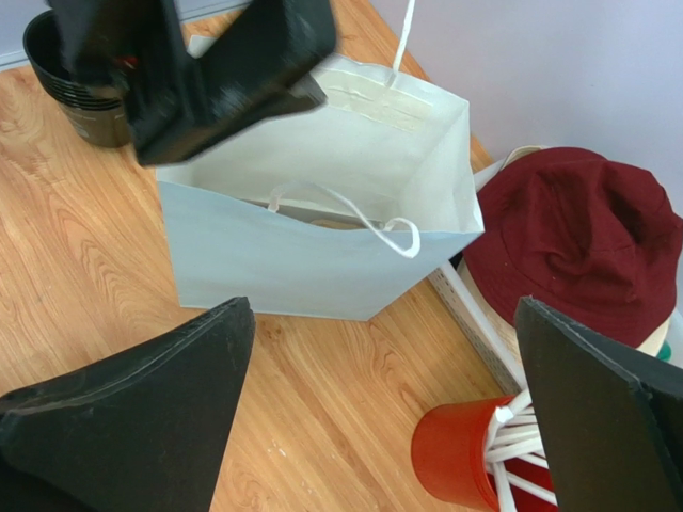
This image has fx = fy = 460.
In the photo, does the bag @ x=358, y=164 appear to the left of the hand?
Yes.
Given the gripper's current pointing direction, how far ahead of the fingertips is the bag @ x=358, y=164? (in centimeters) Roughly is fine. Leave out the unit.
27
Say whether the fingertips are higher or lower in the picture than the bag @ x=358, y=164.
Lower.
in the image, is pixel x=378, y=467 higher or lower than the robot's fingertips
Lower.
